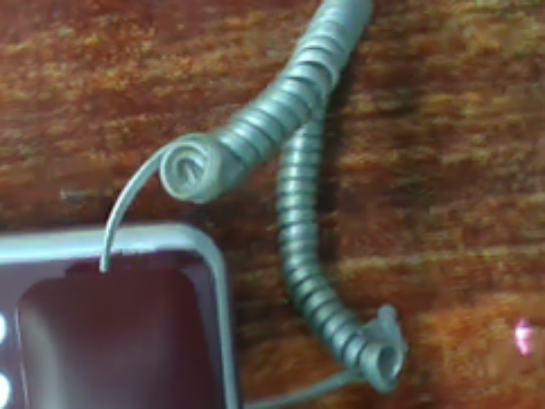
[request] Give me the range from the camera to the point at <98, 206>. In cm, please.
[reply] around 32.6 cm
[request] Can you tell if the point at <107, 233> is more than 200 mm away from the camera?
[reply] yes
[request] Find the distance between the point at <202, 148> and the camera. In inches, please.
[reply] around 11.4 in
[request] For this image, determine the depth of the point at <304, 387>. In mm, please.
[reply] around 337 mm
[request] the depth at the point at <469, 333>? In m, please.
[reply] around 0.348 m
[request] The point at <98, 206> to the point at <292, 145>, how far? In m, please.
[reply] around 0.065 m
